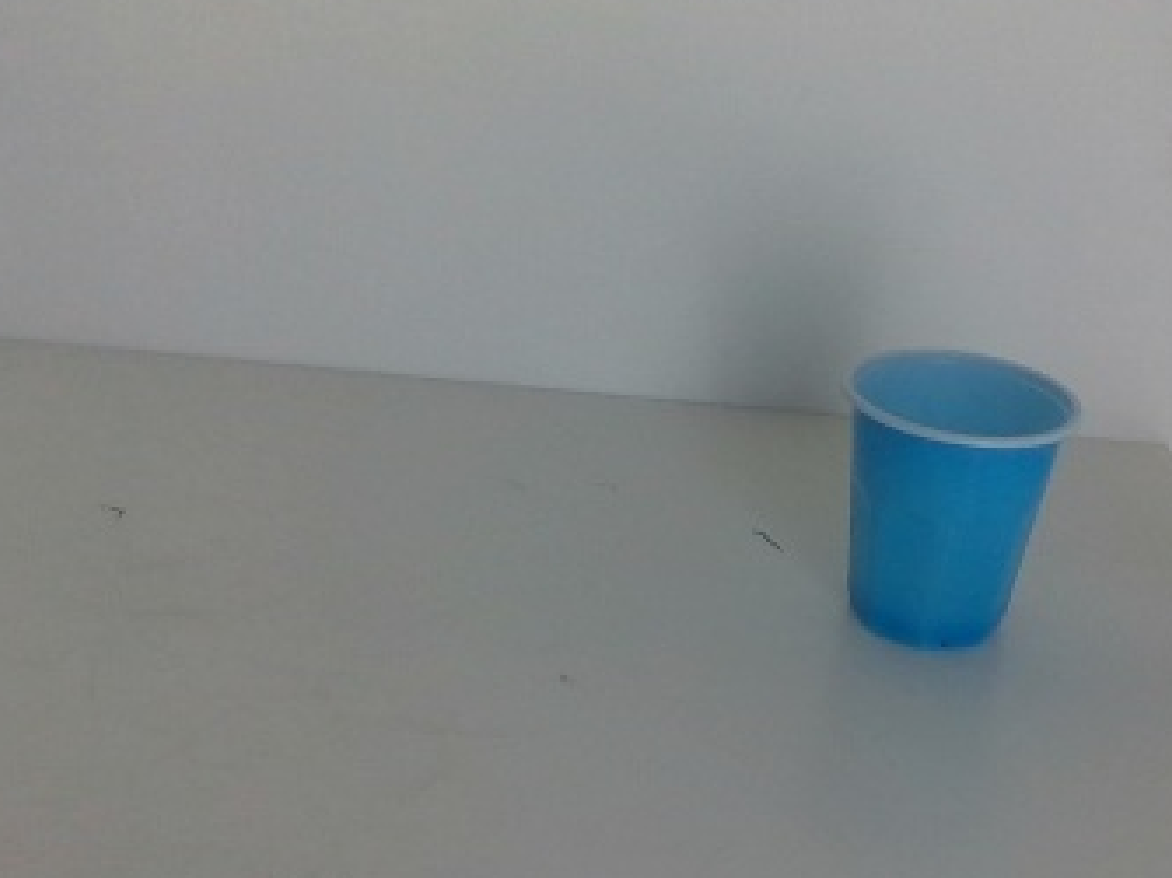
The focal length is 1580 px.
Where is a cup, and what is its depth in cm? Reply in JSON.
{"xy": [949, 519], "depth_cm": 46.7}
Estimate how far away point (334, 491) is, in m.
0.542
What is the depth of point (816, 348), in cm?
64.9
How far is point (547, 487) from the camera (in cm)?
56.4
